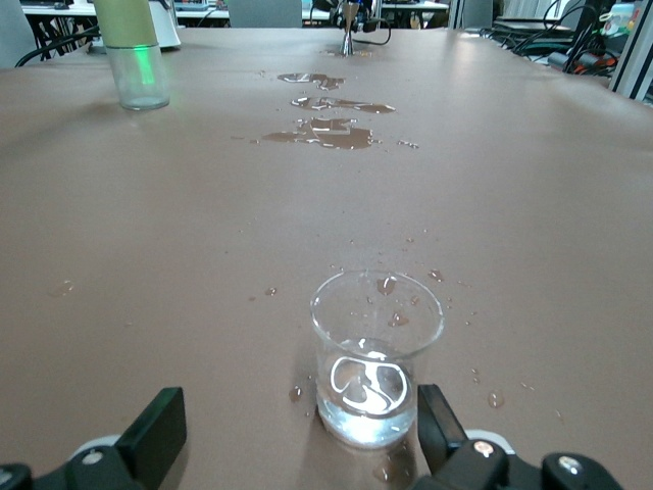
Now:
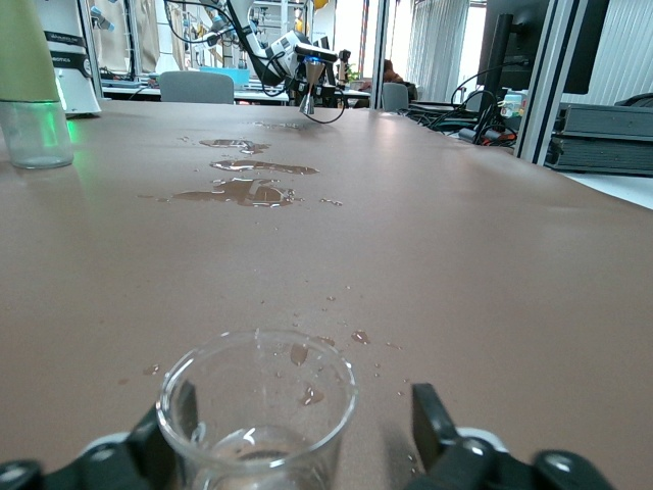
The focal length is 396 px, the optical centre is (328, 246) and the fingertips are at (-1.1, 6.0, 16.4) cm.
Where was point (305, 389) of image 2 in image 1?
[392, 315]
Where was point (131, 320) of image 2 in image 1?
[248, 251]
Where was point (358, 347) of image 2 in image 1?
[433, 283]
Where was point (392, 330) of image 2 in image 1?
[463, 271]
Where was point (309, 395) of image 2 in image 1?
[395, 319]
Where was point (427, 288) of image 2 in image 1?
[497, 234]
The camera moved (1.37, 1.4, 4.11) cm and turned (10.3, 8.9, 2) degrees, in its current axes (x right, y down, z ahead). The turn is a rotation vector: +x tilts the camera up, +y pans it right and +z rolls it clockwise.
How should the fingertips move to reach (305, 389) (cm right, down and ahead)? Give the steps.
Match in image 1: (392, 315)
Lens distortion: small
With the camera's turn undone = (392, 315) rotated by (-10.3, -8.9, -2) degrees = (335, 389)
Parallax in x = 335 - 305 = 30 px
Pixels from centre = 335 - 328 = 7 px
Depth = (focal length × move right - pixels from centre × move ahead) / parallax = (396 × 1.37 - 7 × 4.11) / 30 = (542.52 - 28.77) / 30 = 513.75 / 30 = 17.1 cm
Right of the camera = (x - centre x) × depth / focal length = (305 - 328) × 17.1 / 396 = -1.0 cm
Down from the camera = (y - centre y) × depth / focal length = (389 - 246) × 17.1 / 396 = 6.2 cm
From the fingertips = (right, down, depth) - fingertips = (-1.0, 6.2, 17.1) - (-1.1, 6.0, 16.4) = (0.1, 0.2, 0.7) cm
Between the fingers? maybe
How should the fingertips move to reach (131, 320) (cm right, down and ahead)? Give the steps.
Match in image 1: (248, 251)
Lens distortion: small
With the camera's turn undone = (248, 251) rotated by (-10.3, -8.9, -2) degrees = (180, 329)
Parallax in x = 180 - 131 = 49 px
Pixels from centre = 180 - 328 = -148 px
Depth = (focal length × move right - pixels from centre × move ahead) / parallax = (396 × 1.37 - (-148) × 4.11) / 49 = (542.52 - (-608.28)) / 49 = 1150.8 / 49 = 23.5 cm
Right of the camera = (x - centre x) × depth / focal length = (131 - 328) × 23.5 / 396 = -11.7 cm
Down from the camera = (y - centre y) × depth / focal length = (320 - 246) × 23.5 / 396 = 4.4 cm
From the fingertips = (right, down, depth) - fingertips = (-11.7, 4.4, 23.5) - (-1.1, 6.0, 16.4) = (-10.6, -1.6, 7.1) cm
Between the fingers? no
